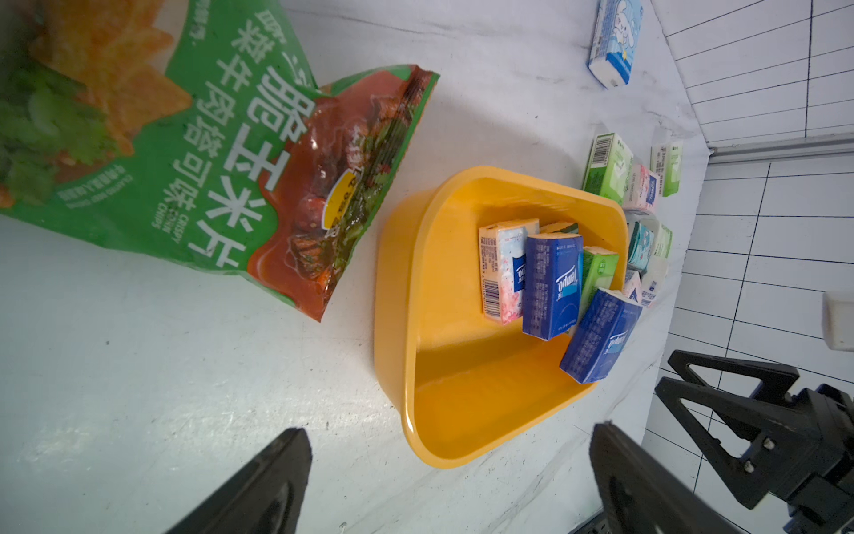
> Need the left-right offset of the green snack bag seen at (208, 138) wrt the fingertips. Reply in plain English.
The left-right offset of the green snack bag with respect to the end effector is 77 millimeters to the left.
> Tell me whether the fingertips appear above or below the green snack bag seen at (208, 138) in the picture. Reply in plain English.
In the picture, the fingertips are below the green snack bag seen at (208, 138).
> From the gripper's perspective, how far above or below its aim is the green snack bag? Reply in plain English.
In the tool frame, the green snack bag's up/down displacement from the approach line is 79 millimeters up.
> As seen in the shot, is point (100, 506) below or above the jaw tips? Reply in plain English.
In the shot, point (100, 506) is below the jaw tips.
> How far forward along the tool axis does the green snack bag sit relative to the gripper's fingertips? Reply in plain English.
The forward offset of the green snack bag from the gripper's fingertips along the gripper's axis is 43 millimeters.
